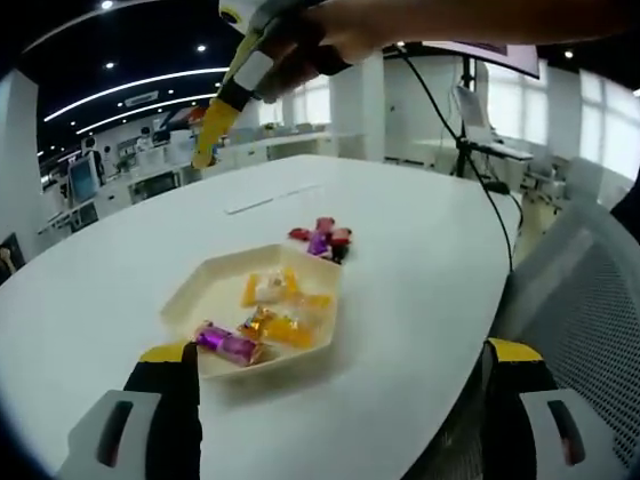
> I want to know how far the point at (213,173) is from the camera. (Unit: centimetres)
227.6
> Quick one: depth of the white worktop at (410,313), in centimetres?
25.1
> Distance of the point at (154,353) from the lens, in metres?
0.076
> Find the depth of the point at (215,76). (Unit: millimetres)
4733
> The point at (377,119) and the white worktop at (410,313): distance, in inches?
183.6
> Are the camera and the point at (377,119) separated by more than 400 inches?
No
